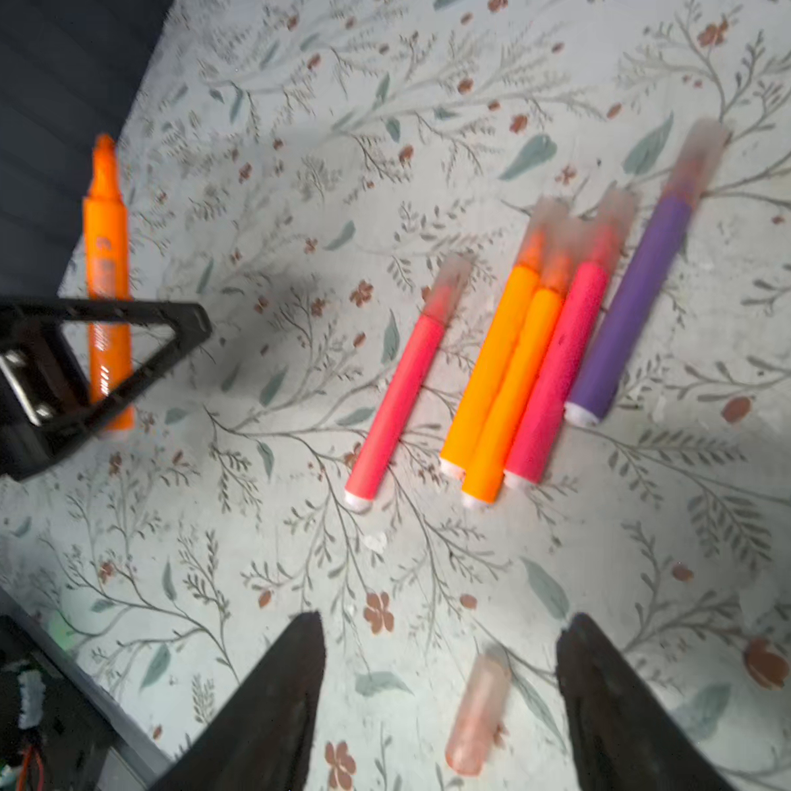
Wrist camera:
To shift a zoomed-in viewing window from the translucent pen cap at pixel column 710, row 136 over to the orange pen at pixel column 525, row 275, would the window move left or right?
Answer:
left
If a robot told to pick up whichever of the purple pen at pixel column 617, row 336 or the pale pink pen cap at pixel column 481, row 710 is on the left grabbed the wrong one, which did it grab?
Answer:
the purple pen
To push the translucent pen cap at pixel column 710, row 136 toward the orange pen at pixel column 525, row 275, which side of the translucent pen cap at pixel column 710, row 136 does my hand go on, left or right, from the camera's view?
Answer:
right
From the camera's spot, on which side of the pale pink pen cap at pixel column 481, row 710 should I tell someone to look for the purple pen at pixel column 617, row 336, right or left?
Answer:
right
